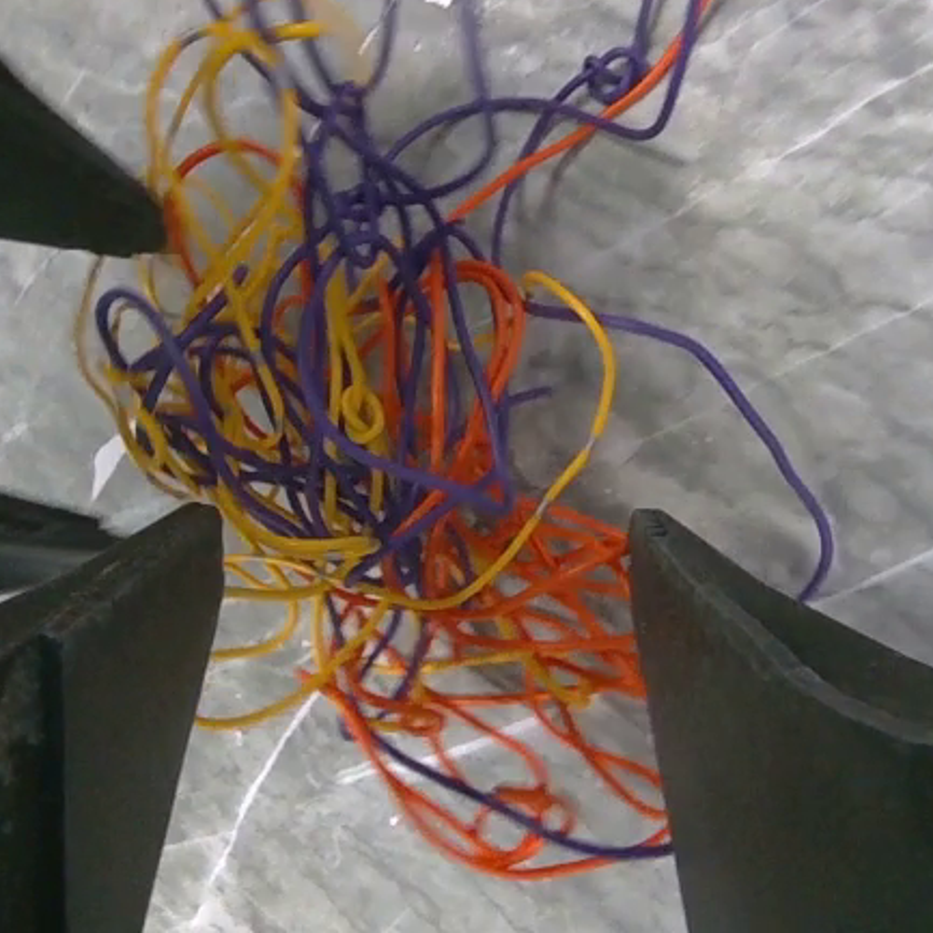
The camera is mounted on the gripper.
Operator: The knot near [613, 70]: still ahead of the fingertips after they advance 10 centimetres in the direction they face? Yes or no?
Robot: No.
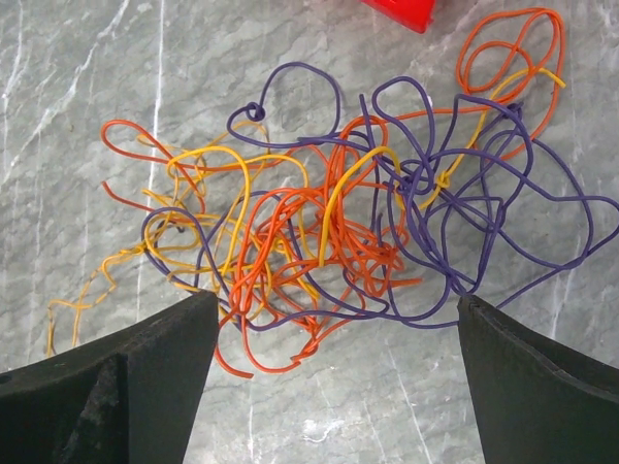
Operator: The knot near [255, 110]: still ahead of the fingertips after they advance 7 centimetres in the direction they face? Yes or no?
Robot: Yes.
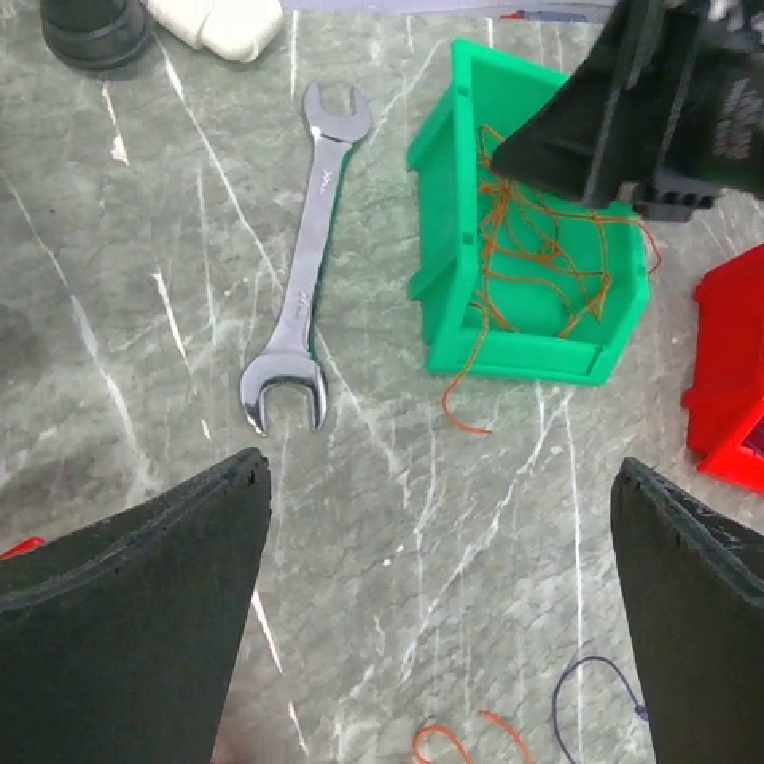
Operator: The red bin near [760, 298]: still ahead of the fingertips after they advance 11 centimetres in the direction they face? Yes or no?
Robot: Yes.
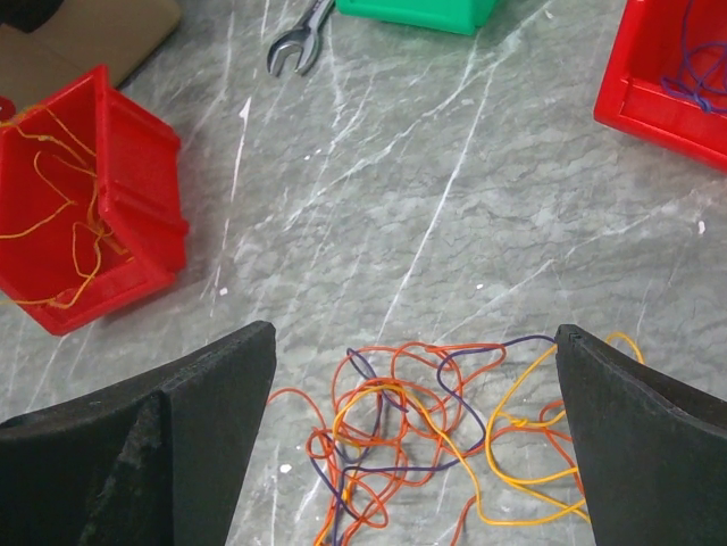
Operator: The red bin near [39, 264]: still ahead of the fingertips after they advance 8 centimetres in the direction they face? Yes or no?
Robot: Yes.
